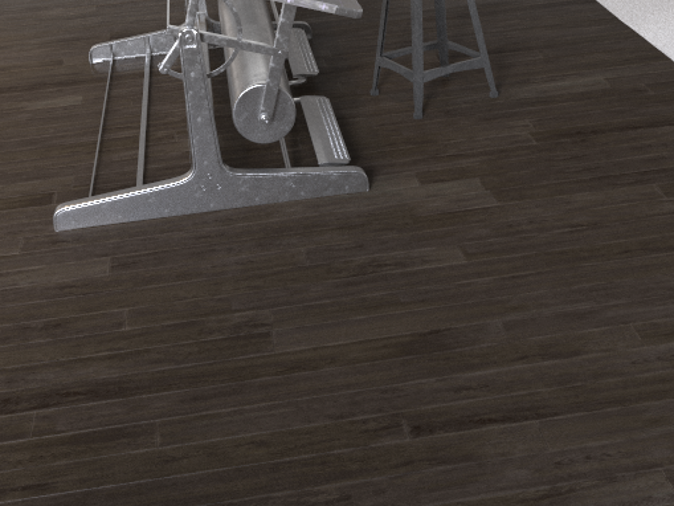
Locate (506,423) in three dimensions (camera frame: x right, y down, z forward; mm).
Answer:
(370, 371, 2549)

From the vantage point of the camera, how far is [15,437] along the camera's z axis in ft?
8.77

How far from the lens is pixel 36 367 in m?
2.94

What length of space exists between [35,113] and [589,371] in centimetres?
276

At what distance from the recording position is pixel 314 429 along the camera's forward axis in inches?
102

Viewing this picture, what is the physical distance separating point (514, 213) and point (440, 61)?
1311mm

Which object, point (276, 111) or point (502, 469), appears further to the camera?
point (276, 111)

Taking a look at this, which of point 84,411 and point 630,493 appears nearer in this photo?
point 630,493

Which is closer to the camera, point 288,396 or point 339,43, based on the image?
point 288,396

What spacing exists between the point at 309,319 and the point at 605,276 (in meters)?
0.80

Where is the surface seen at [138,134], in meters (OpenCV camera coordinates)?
(-0.73, -0.44, 4.34)

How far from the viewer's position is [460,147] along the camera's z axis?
13.0ft

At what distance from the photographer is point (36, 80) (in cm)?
502

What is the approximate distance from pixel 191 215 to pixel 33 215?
1.71 ft

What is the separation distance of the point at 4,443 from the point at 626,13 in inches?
141

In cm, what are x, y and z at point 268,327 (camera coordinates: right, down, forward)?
(-17, 19, 301)

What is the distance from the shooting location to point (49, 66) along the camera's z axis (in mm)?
5183

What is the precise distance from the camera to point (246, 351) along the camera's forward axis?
2915 millimetres

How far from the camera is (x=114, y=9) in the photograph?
5971mm

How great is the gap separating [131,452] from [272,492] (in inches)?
14.1

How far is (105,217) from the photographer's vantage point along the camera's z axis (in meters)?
3.64

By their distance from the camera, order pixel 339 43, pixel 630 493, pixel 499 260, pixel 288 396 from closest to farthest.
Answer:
pixel 630 493 < pixel 288 396 < pixel 499 260 < pixel 339 43

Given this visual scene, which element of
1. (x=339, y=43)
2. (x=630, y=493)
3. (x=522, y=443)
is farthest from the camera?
(x=339, y=43)
